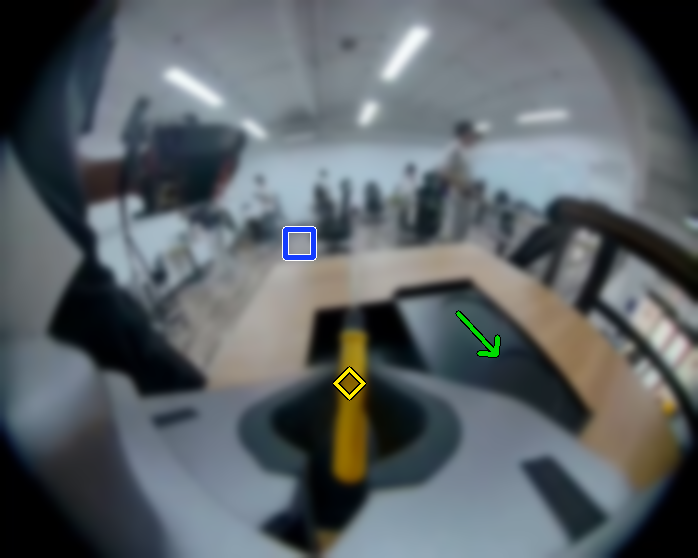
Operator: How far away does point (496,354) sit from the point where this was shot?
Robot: ~0.13 m
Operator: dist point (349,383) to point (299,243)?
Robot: ~3.77 m
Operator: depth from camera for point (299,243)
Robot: ~3.56 m
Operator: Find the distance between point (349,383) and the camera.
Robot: ~0.10 m
